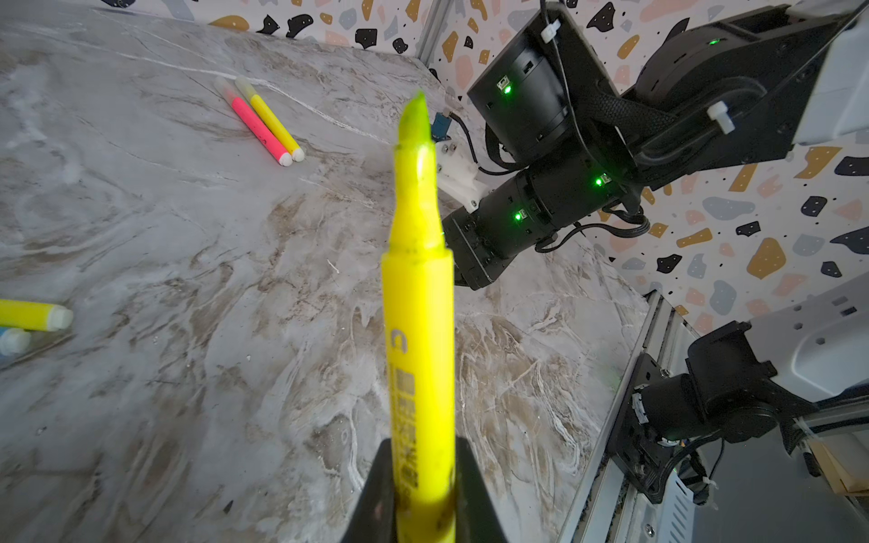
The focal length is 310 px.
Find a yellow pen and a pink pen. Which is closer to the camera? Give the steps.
Yellow pen: pixel (417, 259), depth ~ 5.5 cm
Pink pen: pixel (279, 151), depth ~ 34.1 cm
Depths: 5.5 < 34.1
Answer: yellow pen
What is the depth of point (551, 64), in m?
0.182
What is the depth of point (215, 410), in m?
0.207
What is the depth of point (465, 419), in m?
0.285
